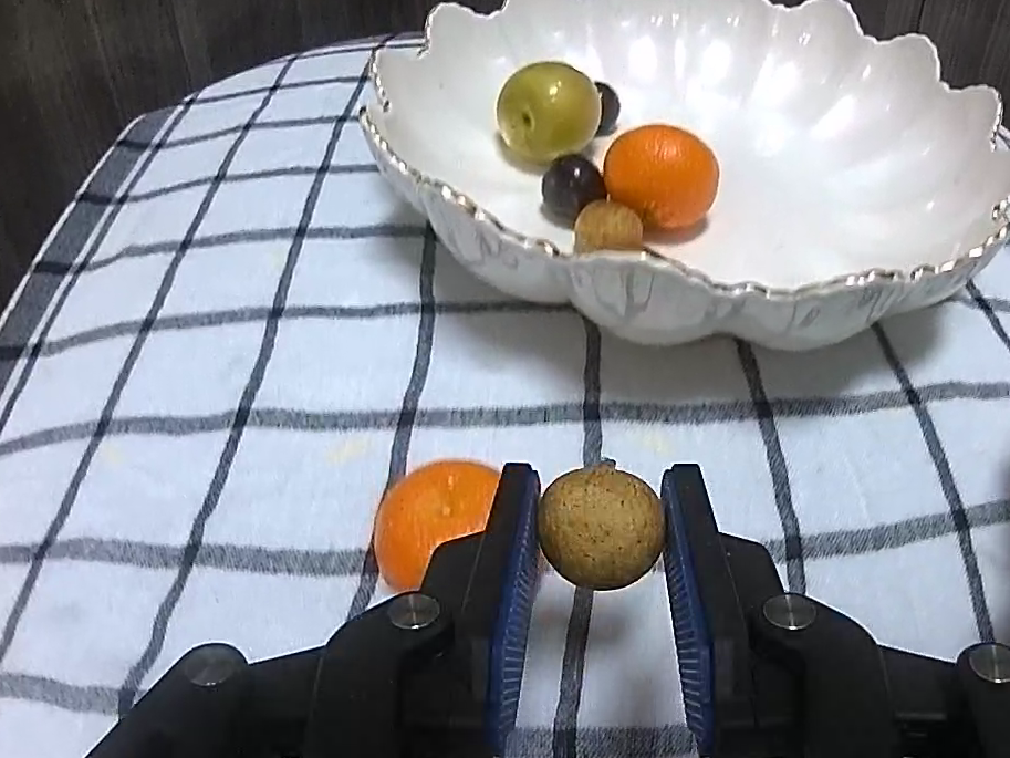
To place the blue-checked cloth seen at (235, 340) at the tan small fruit seen at (597, 515), the robot would have to move it horizontally to the right in the image.
In this picture, the white scalloped bowl seen at (868, 185) is positioned, with respect to the blue-checked cloth seen at (235, 340), to the right.
The blue-checked cloth seen at (235, 340), compared to the orange fruit seen at (659, 169), appears on the left side in the image.
To reach the green fruit seen at (549, 105), the white scalloped bowl seen at (868, 185) would have to move horizontally in the image, toward the left.
With the green fruit seen at (549, 105) as reference, camera depth of the tan small fruit seen at (597, 515): closer.
Looking at the image, the tan small fruit seen at (597, 515) is positioned relative to the white scalloped bowl seen at (868, 185) in this vertical direction: down.
